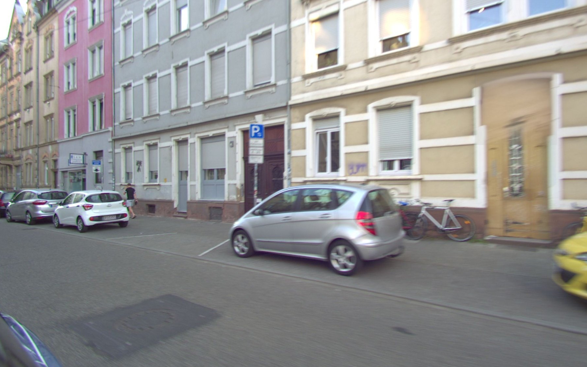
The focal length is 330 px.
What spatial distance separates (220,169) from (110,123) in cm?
982

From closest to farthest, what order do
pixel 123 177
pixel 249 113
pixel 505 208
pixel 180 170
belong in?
pixel 505 208 < pixel 249 113 < pixel 180 170 < pixel 123 177

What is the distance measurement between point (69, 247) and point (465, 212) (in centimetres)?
1066

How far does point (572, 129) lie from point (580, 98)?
677 millimetres

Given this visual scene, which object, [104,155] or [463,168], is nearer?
[463,168]

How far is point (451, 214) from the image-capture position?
28.2ft

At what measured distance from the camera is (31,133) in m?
29.2

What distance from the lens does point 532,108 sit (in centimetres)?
1197

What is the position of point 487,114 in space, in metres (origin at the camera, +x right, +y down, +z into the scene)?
(4.99, -1.74, 8.41)

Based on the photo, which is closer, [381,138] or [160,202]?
[381,138]

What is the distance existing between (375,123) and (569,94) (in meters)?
4.55

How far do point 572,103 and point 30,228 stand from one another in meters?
19.1

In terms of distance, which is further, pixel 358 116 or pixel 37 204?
pixel 37 204

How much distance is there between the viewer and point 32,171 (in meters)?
28.3

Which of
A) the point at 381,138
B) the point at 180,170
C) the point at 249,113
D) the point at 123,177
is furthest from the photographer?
the point at 123,177

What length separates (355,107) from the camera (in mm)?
10432

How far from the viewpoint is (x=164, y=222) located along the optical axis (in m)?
14.9

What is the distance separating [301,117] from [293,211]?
5987 millimetres

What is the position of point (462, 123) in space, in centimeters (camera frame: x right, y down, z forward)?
(445, -154, 861)

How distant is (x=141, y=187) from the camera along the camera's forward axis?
1792cm

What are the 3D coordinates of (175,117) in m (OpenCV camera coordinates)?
(-5.80, -3.17, 16.01)

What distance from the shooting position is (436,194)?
897 centimetres

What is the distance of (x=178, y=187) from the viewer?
16306 millimetres
